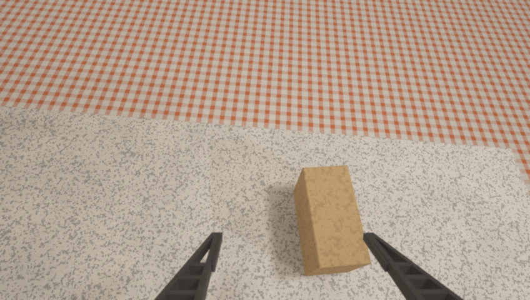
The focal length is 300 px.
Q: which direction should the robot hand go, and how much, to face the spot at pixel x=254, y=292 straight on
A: left: 0.022m and down: 0.102m
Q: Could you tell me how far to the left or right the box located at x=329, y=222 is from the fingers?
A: right: 0.038m
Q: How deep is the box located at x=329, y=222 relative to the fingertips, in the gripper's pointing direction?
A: 0.076m
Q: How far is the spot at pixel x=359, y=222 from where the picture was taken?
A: 0.236m
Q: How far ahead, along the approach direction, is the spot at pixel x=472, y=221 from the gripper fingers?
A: 0.138m
